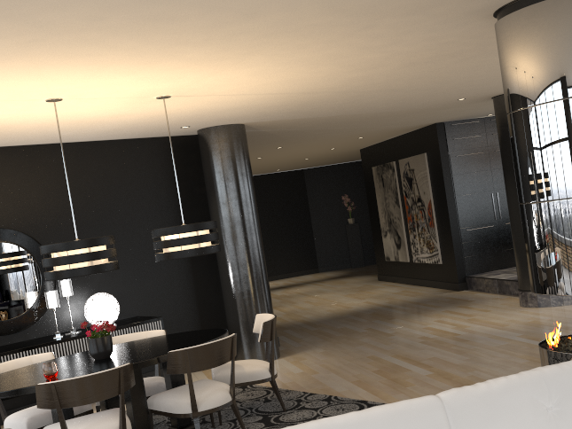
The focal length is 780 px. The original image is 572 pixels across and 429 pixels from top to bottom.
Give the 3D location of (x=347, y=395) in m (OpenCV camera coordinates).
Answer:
(0.53, 1.58, 6.75)

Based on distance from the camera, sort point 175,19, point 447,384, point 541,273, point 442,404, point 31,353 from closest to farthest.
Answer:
1. point 442,404
2. point 175,19
3. point 541,273
4. point 447,384
5. point 31,353

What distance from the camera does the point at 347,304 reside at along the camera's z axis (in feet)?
42.6

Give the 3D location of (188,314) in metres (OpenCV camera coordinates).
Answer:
(-1.13, 1.16, 9.18)

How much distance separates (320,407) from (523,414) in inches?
133

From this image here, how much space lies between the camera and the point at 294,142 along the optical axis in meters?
12.3

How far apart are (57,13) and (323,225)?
54.9 feet

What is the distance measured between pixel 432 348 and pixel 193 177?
11.3 feet

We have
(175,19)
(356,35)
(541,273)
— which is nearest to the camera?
(175,19)

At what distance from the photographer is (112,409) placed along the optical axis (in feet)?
18.6

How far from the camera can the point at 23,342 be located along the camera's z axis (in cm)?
794

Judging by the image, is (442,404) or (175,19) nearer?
(442,404)

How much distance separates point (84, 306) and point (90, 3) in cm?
489

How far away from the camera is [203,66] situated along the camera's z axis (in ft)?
18.1

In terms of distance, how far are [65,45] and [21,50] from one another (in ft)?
0.76

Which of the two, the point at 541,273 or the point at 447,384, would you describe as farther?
the point at 447,384

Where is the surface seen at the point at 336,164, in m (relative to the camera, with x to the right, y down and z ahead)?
(1.32, -1.30, 20.37)

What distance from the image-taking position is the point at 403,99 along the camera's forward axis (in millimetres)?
8900

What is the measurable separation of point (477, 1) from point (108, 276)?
540 centimetres

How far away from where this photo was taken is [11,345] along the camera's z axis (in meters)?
7.87

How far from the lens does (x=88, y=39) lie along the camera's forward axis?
4.38 meters

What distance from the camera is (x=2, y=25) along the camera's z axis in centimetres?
390
